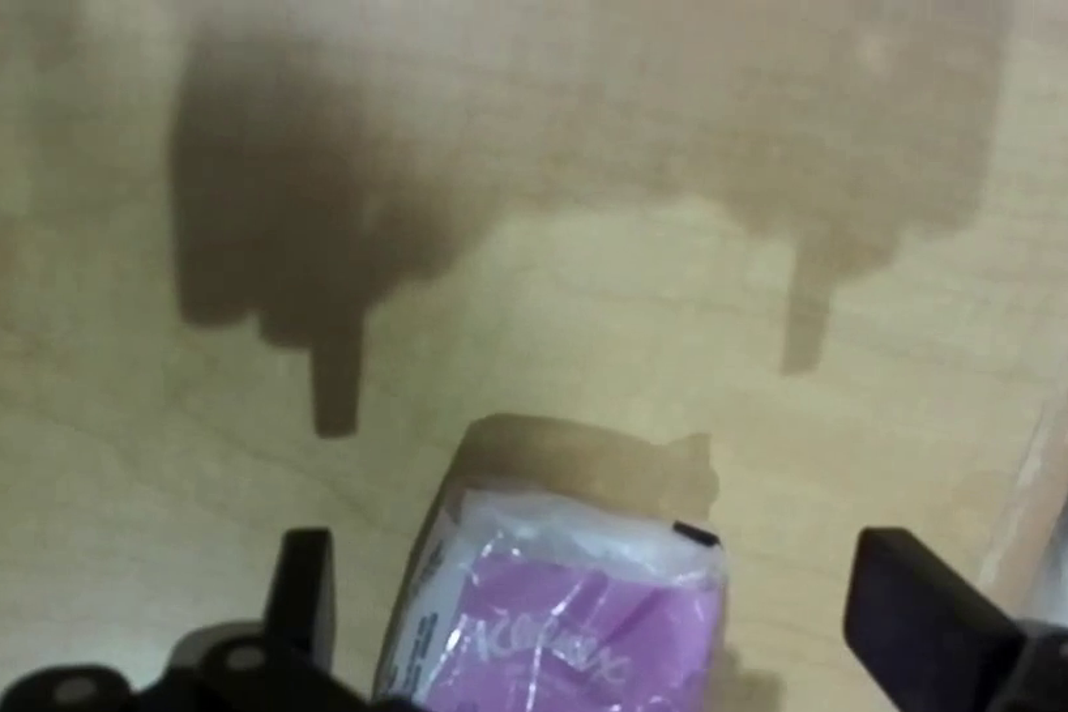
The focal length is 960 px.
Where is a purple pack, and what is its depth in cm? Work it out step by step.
Pixel: (552, 644)
Opposite edges: (407, 599), (704, 677)
Apparent size = √((704 - 407)² + (677 - 599)²) = 307 px
True size ≈ 6.1 cm
Distance = focal length × true size / apparent size = 960 × 6.1 / 307 = 19.1 cm
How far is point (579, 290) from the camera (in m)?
0.19
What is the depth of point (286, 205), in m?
0.18
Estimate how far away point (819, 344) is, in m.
0.20
